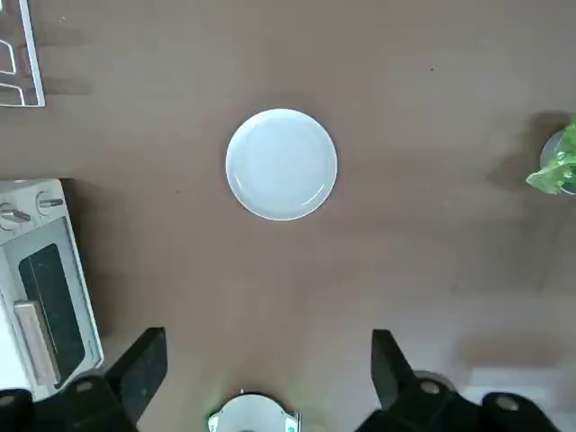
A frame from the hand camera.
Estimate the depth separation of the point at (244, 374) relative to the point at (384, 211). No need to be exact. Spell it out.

ten centimetres

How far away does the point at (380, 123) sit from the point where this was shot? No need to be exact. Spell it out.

fifty-eight centimetres

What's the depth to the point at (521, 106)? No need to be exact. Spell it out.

fifty-seven centimetres

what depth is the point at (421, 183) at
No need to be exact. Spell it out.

sixty-one centimetres

